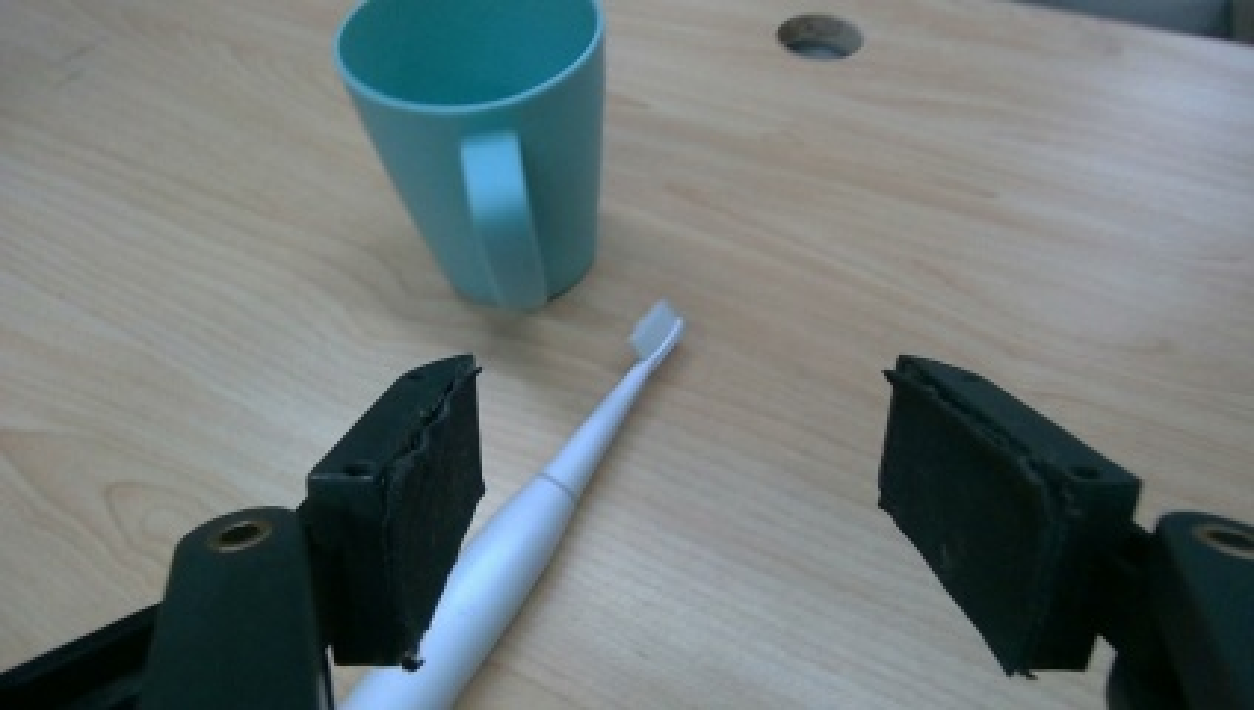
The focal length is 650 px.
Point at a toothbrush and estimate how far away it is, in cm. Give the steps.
Location: (507, 554)
Endpoints: (504, 504), (558, 546)
Span in the image = √((558 − 504)² + (546 − 504)²) = 68 px
Actual span ≈ 2.1 cm
Depth = focal length × actual span ÷ span in the image = 650 × 2.1 ÷ 68 = 20.1 cm
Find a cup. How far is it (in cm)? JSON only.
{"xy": [471, 75], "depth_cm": 25.1}
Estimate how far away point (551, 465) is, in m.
0.211
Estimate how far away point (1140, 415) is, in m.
0.232
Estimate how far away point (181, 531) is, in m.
0.215
